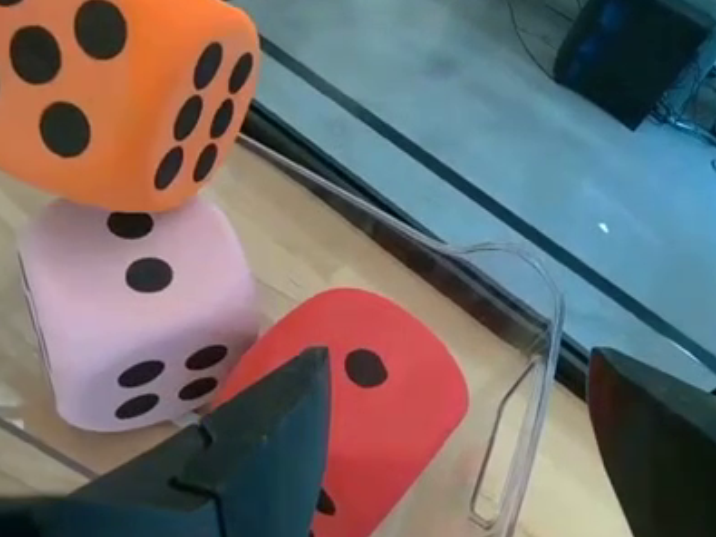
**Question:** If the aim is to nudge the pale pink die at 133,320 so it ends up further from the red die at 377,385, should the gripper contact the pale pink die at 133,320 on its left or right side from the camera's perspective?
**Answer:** Right.

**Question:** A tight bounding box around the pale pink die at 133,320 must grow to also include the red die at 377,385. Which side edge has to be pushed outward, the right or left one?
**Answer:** Right.

